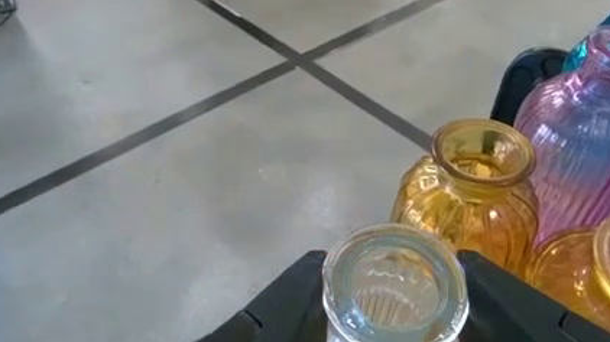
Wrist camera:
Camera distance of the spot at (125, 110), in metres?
The camera is 1.853 metres from the spot at (125, 110).
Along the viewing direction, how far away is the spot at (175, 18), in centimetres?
It's roughly 238.4 centimetres from the lens.
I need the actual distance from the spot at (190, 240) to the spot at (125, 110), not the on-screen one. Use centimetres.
~71.3 centimetres
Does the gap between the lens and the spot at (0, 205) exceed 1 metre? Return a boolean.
True
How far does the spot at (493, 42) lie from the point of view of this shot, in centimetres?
Depth: 215.9 centimetres.
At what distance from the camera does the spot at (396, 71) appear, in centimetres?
Depth: 200.5 centimetres.
